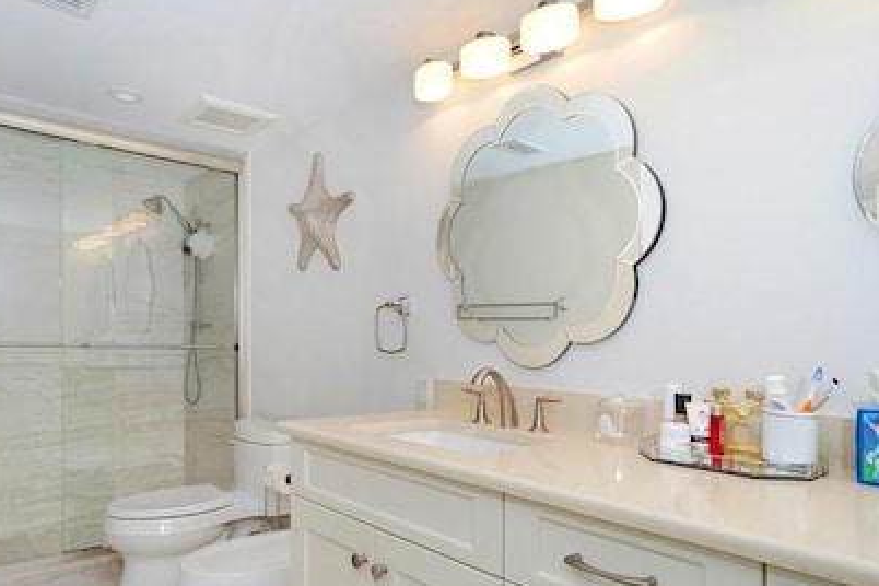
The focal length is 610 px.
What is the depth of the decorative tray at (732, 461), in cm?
118.2
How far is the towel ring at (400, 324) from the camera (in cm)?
237.1
